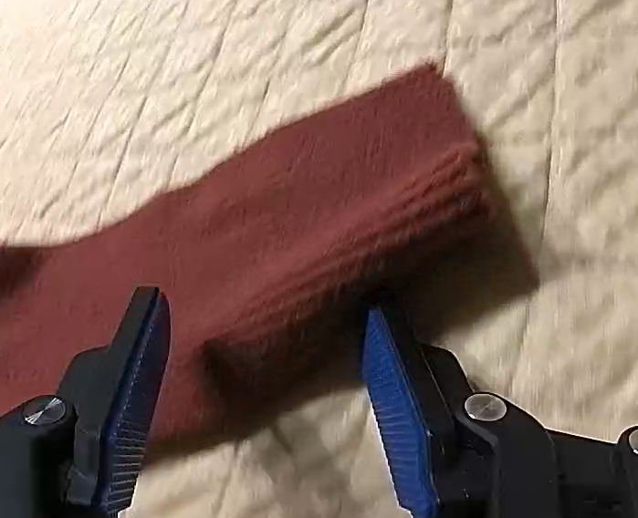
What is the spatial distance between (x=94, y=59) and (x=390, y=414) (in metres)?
0.241

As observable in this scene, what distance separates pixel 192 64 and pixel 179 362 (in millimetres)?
125

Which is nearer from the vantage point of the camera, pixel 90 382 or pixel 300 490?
pixel 90 382

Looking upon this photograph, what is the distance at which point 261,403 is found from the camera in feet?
0.467

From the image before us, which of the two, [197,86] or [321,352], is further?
[197,86]

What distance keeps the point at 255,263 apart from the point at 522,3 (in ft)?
0.341

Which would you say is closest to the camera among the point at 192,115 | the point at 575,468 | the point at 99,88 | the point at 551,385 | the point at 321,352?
the point at 575,468

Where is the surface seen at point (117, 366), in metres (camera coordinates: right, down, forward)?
(-0.034, 0.020, 0.092)

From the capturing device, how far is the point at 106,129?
0.226m

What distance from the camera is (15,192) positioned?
0.253 meters

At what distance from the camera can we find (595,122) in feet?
0.391

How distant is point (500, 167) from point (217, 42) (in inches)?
5.09

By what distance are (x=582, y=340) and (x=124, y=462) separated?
90 mm

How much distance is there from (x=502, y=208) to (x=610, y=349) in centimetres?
4.2

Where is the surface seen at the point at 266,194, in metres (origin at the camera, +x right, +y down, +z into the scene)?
(-0.014, -0.018, 0.155)

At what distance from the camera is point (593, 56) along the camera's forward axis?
0.404ft

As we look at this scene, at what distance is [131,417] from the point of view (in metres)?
0.088

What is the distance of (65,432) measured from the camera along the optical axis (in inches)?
2.97

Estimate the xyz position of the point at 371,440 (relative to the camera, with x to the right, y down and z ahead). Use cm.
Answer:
(1.3, 4.2, 12.5)

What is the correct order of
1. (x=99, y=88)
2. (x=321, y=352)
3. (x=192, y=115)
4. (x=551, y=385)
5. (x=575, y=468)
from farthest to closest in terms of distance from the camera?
1. (x=99, y=88)
2. (x=192, y=115)
3. (x=321, y=352)
4. (x=551, y=385)
5. (x=575, y=468)

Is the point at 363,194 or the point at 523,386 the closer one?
the point at 523,386

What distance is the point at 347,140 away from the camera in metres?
0.149

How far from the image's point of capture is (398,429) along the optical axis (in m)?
0.091
